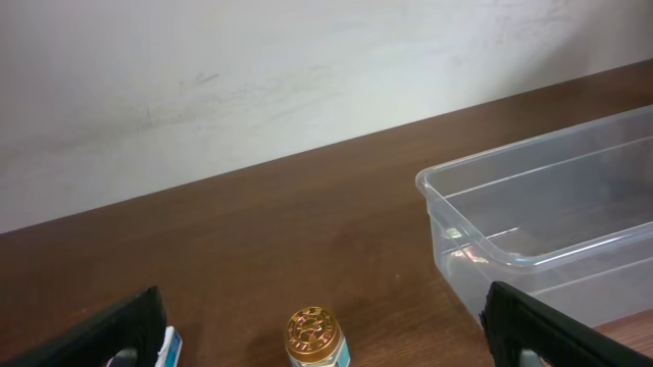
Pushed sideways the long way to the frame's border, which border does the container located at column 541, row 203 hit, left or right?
Left.
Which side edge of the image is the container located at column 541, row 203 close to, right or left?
Right.
